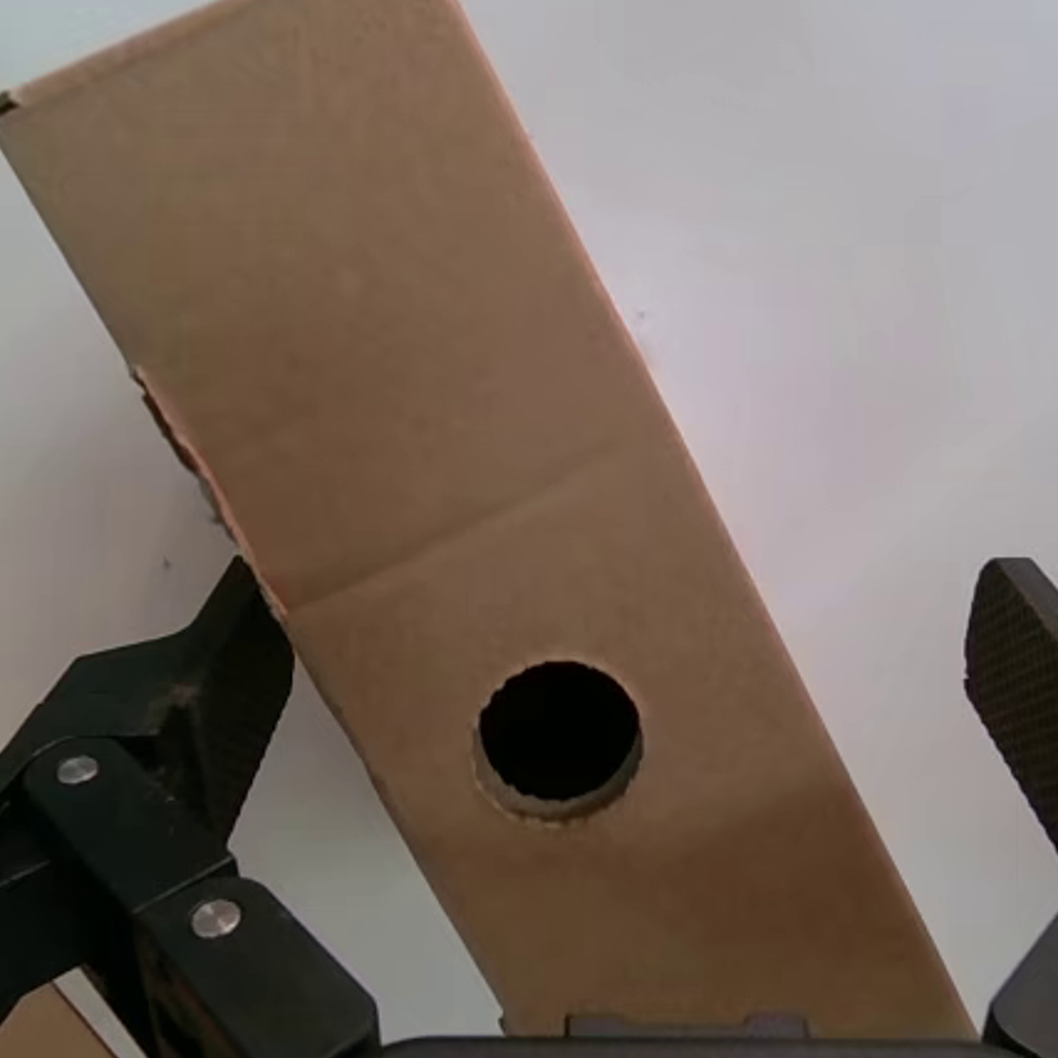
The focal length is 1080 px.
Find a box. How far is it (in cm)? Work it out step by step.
Position in the image: (276, 162)
Endpoints: (303, 656), (690, 459)
Apparent span = √((690 − 303)² + (656 − 459)²) = 434 px
Real span ≈ 5.1 cm
Distance from the camera = focal length × real span / apparent span = 1080 × 5.1 / 434 = 12.7 cm
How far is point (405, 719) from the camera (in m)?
0.129
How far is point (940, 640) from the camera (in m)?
0.341
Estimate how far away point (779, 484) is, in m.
0.324
